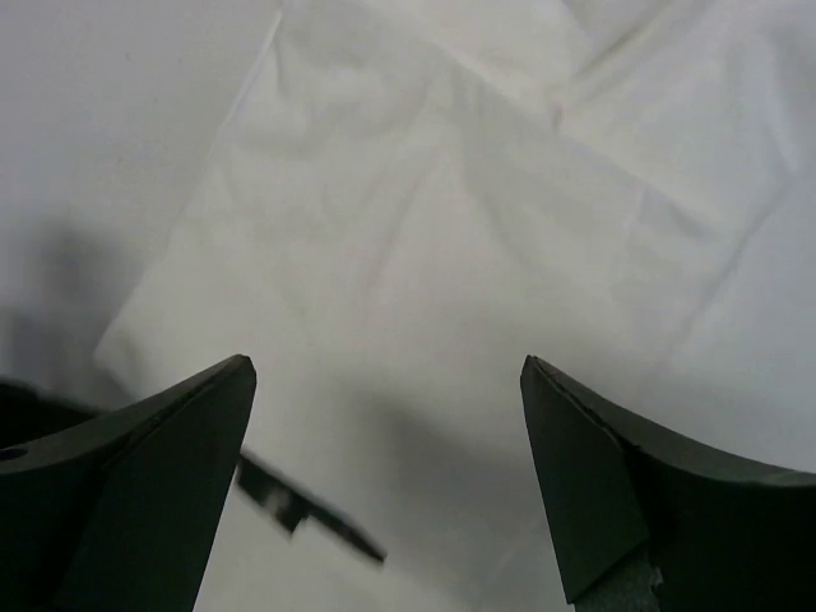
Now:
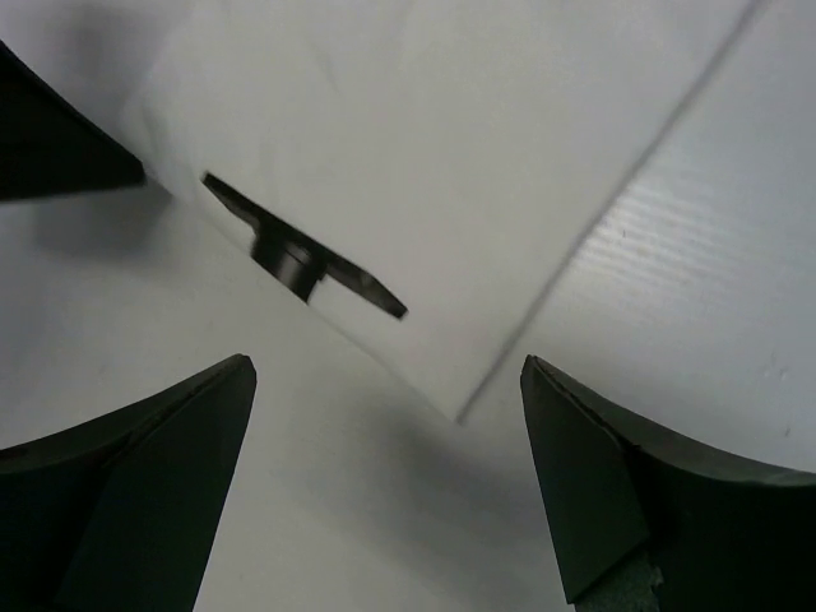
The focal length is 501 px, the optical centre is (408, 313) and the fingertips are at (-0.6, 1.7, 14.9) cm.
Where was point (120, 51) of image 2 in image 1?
[100, 278]
